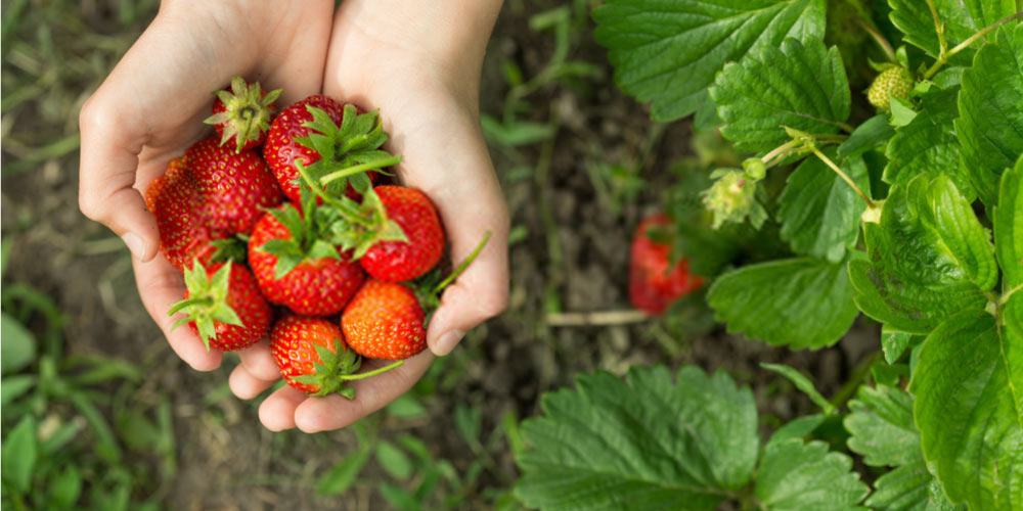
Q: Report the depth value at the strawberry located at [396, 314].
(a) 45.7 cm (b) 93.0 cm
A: a
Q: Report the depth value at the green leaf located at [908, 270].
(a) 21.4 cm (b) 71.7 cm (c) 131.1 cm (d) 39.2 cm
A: d
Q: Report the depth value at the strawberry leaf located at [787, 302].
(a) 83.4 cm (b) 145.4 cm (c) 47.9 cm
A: c
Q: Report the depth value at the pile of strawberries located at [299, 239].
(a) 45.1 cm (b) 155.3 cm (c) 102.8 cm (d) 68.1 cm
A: a
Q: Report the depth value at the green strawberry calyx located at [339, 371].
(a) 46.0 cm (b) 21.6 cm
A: a
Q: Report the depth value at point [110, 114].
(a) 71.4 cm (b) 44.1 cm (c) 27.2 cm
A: b
